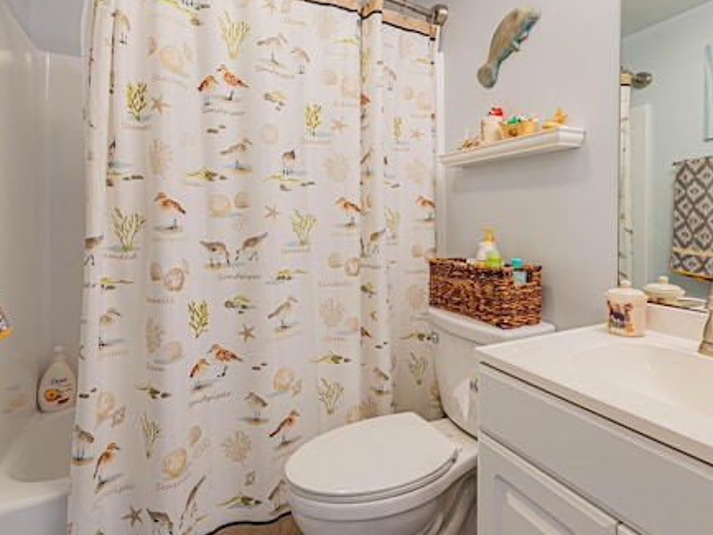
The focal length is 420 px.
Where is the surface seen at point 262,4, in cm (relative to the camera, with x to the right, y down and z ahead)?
(-30, -89, 142)

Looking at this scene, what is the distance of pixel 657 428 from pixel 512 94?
123 centimetres

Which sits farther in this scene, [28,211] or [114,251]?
[28,211]

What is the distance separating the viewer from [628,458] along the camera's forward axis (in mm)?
606

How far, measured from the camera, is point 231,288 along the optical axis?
4.79ft

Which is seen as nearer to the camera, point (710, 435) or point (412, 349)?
point (710, 435)

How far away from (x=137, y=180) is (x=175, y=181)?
11 centimetres

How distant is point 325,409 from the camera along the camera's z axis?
63.0 inches

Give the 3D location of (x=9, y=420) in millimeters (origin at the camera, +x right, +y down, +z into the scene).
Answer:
(-1141, 503, 1619)

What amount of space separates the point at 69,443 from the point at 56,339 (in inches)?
18.5

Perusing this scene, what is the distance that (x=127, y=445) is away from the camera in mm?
1399

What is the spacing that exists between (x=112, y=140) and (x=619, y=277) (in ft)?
4.94

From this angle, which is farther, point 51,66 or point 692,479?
point 51,66

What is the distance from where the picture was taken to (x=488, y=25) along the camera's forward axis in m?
1.52

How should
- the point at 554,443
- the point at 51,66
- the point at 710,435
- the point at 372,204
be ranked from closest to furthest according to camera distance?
the point at 710,435 < the point at 554,443 < the point at 372,204 < the point at 51,66

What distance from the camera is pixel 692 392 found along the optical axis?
0.83 metres

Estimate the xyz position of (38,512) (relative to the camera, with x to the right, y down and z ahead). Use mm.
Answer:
(-853, 665, 1331)

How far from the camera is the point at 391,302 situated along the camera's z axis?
1.77 meters

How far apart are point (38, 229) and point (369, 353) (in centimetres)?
146

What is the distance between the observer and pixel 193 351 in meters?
1.41

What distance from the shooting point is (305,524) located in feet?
3.72

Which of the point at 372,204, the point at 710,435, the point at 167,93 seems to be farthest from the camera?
the point at 372,204

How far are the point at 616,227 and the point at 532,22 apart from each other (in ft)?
2.52
